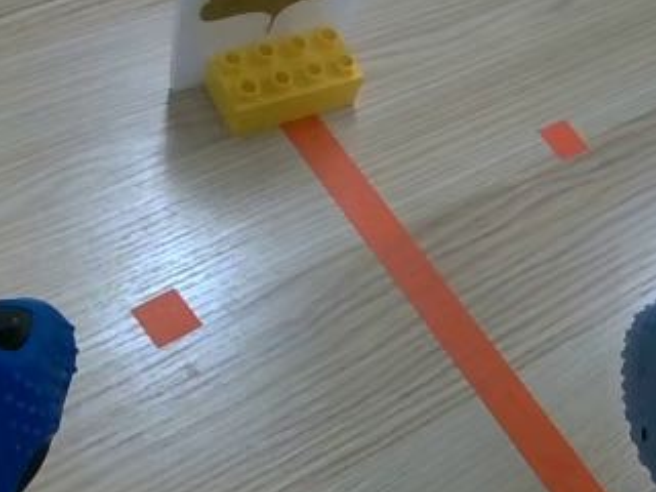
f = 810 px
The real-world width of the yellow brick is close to four centimetres.
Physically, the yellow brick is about seven centimetres in length.
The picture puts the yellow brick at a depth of thirty-six centimetres.
